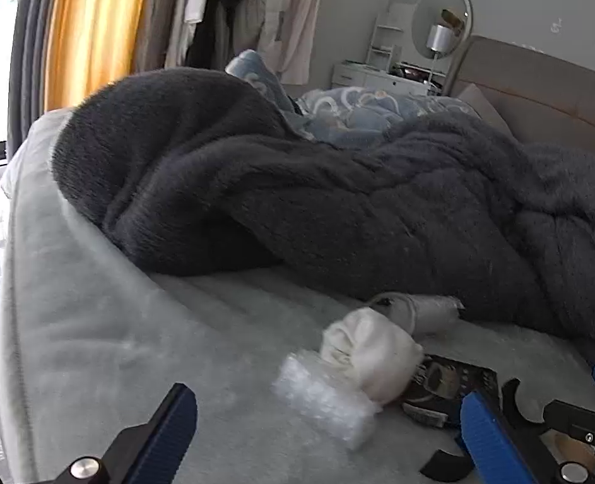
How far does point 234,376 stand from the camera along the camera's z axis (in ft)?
0.760

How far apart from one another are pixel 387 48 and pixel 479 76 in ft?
2.623

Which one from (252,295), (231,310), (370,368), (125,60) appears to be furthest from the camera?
(125,60)

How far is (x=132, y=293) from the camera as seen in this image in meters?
0.288

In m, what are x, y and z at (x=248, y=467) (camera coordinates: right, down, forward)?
(-0.027, 0.113, 0.172)

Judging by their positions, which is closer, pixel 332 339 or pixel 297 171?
pixel 332 339

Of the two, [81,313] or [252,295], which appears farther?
[252,295]

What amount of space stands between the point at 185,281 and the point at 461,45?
224.2cm

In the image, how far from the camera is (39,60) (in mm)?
1315

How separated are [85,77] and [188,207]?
66.39 inches

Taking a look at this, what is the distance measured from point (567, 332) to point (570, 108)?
1.653m

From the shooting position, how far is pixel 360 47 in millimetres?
2436

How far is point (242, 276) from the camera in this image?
1.190 ft

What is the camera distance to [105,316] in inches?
10.39

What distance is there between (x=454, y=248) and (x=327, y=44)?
7.628 feet

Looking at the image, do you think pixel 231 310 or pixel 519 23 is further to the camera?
pixel 519 23

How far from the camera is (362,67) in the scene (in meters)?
2.316

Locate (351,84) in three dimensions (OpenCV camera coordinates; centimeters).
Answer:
(33.1, -102.0, 235.0)

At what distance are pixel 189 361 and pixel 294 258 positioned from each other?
130 millimetres

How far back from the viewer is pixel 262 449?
184mm

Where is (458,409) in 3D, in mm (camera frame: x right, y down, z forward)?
(103, 106, 216)

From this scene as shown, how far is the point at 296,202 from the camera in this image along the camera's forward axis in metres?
0.316

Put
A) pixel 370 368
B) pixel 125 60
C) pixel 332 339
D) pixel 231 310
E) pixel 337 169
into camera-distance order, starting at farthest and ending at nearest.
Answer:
pixel 125 60
pixel 337 169
pixel 231 310
pixel 332 339
pixel 370 368
